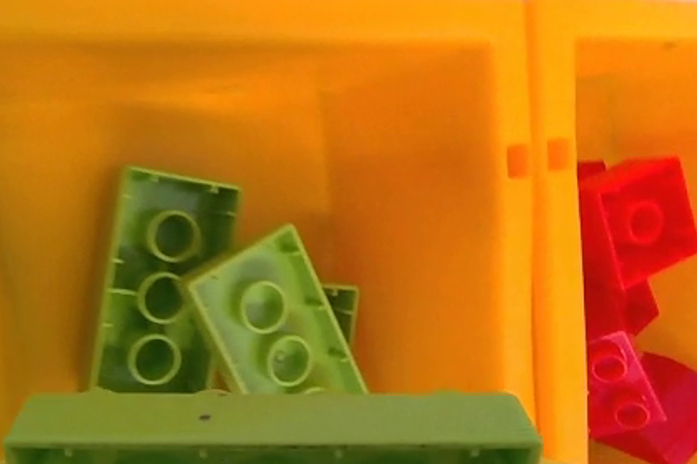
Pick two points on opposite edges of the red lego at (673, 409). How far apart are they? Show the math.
Physical size ≈ 3.5 cm
Opposite edges: (649, 462), (692, 370)
Size in the image = √((692 - 649)² + (462 - 370)²) = 102 px
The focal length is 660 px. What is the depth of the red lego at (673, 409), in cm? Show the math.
Distance = focal length · physical size / size in the image = 660 · 3.5 / 102 = 22.6 cm
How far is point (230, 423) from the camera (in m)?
0.079
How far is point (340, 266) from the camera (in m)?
0.204
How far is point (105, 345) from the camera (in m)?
0.163
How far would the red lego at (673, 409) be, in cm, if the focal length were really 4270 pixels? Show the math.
Distance = focal length · physical size / size in the image = 4270 · 3.5 / 102 = 146.5 cm
